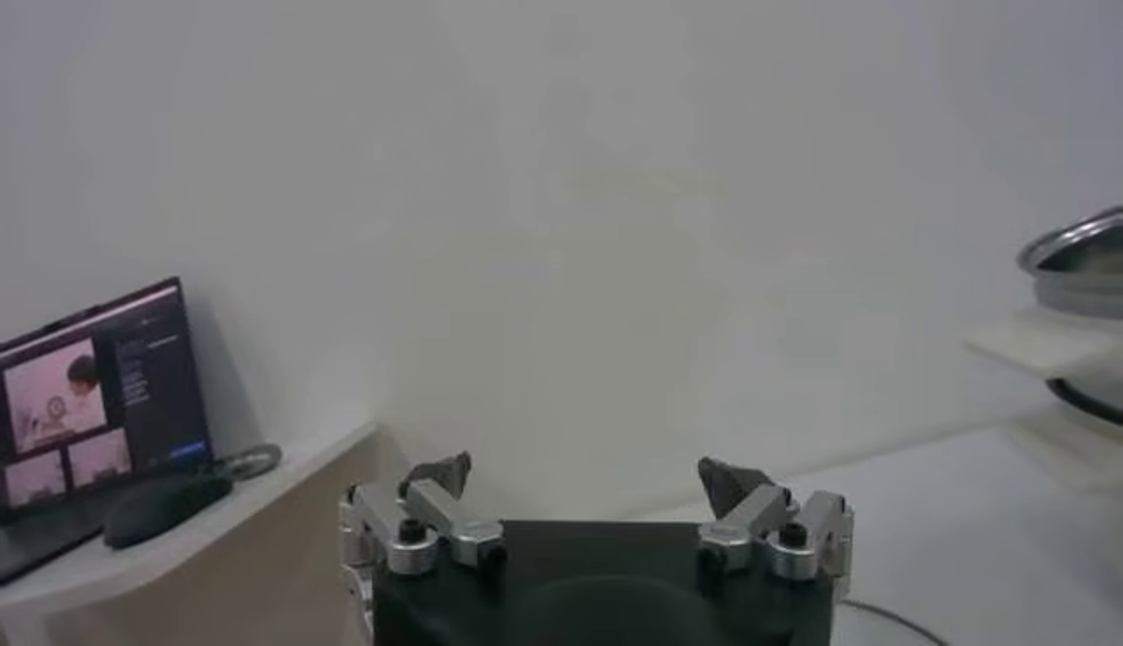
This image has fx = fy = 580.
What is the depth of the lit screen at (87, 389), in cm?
80.8
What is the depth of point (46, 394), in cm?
79.2
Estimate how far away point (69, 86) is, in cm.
75.1
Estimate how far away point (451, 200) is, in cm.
67.8
